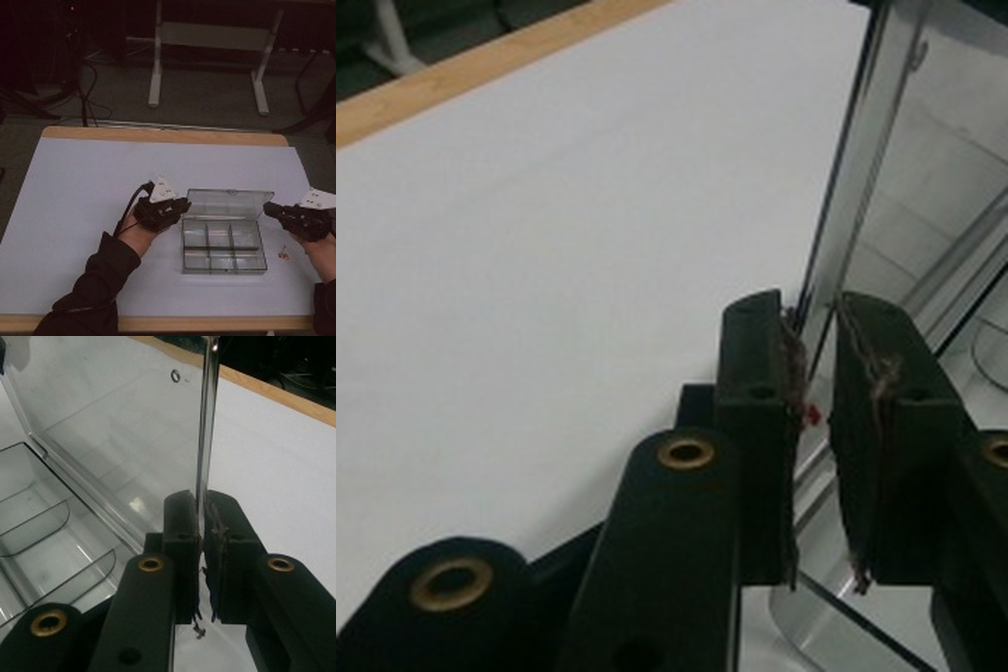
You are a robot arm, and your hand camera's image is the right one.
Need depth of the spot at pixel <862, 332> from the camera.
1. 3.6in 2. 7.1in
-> 1. 3.6in
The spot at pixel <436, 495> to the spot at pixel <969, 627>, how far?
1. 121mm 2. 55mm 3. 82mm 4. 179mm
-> 4. 179mm
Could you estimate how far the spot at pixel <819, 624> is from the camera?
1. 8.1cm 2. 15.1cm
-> 2. 15.1cm
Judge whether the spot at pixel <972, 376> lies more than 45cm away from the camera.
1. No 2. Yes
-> 1. No
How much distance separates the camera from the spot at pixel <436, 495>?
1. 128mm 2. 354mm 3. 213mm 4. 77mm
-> 3. 213mm
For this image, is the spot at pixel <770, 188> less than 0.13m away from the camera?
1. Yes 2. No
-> 2. No
